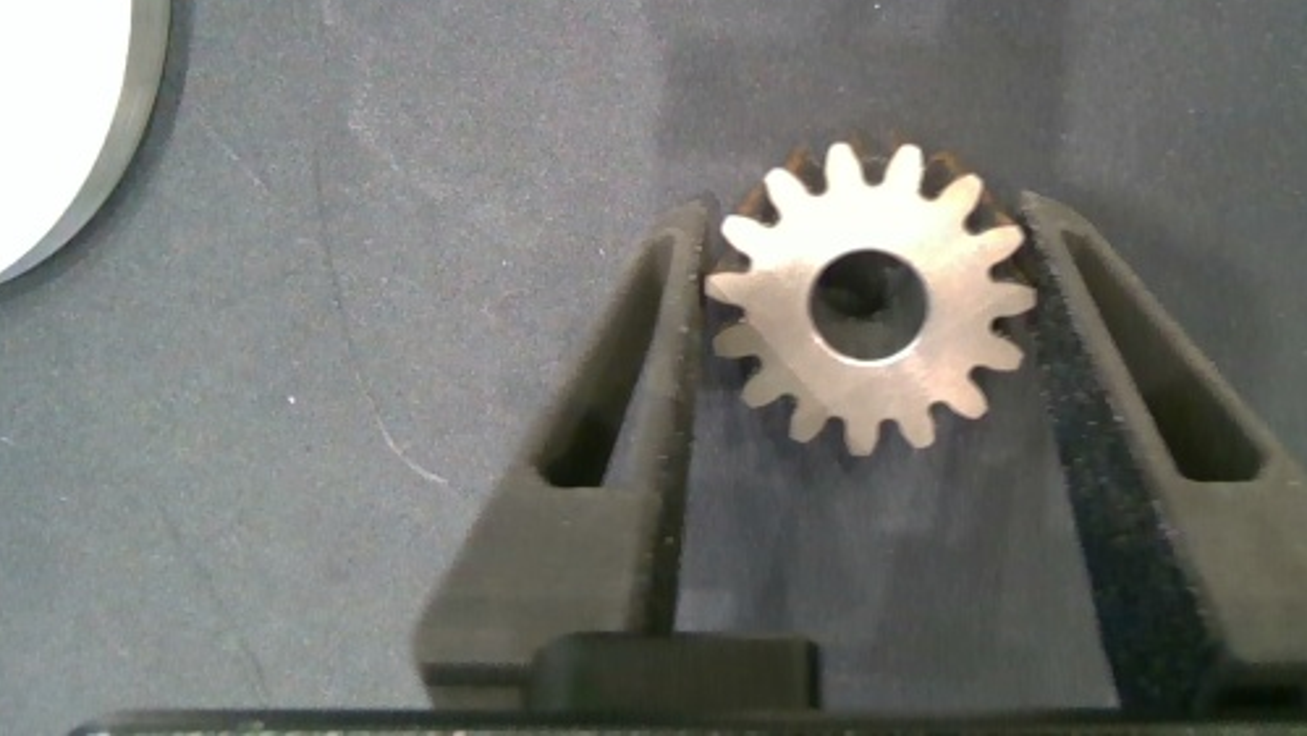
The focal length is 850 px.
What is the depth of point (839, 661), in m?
0.153
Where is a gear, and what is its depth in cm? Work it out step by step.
Pixel: (868, 299)
Endpoints: (845, 144), (891, 418)
Size in the image = √((891 − 845)² + (418 − 144)²) = 278 px
Real size ≈ 3.7 cm
Distance from the camera = focal length × real size / size in the image = 850 × 3.7 / 278 = 11.3 cm
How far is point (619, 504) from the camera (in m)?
0.073
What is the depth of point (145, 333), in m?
0.149
